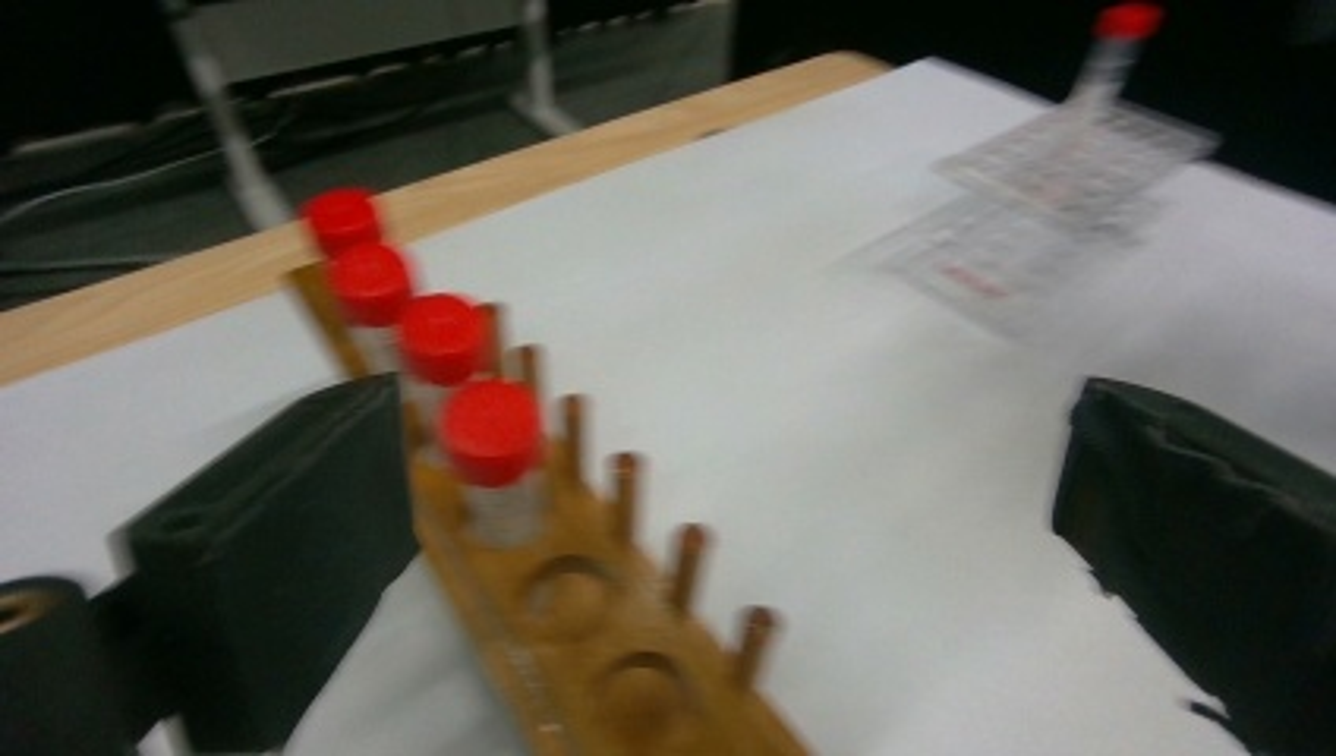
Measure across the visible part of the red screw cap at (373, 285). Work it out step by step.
Real size ~ 1.6 cm
Edges: (342, 301), (404, 270)
Size in pixels = sqrt((404 - 342)**2 + (301 - 270)**2) = 69 px
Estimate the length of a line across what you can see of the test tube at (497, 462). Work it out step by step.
Real size ~ 1.8 cm
Edges: (453, 465), (541, 461)
Size in pixels = sqrt((541 - 453)**2 + (465 - 461)**2) = 88 px
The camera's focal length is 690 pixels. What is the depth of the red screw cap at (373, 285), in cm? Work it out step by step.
Distance from the camera = focal length * real size / size in pixels = 690 * 1.6 / 69 = 16.0 cm
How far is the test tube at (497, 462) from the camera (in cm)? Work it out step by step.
Distance from the camera = focal length * real size / size in pixels = 690 * 1.8 / 88 = 14.1 cm
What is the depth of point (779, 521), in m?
0.278
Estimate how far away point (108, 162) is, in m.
1.599
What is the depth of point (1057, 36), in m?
1.012
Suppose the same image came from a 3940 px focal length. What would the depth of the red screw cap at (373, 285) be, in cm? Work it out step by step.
Distance from the camera = focal length * real size / size in pixels = 3940 * 1.6 / 69 = 91.4 cm
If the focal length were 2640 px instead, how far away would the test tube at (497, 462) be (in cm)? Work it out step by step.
Distance from the camera = focal length * real size / size in pixels = 2640 * 1.8 / 88 = 54.0 cm
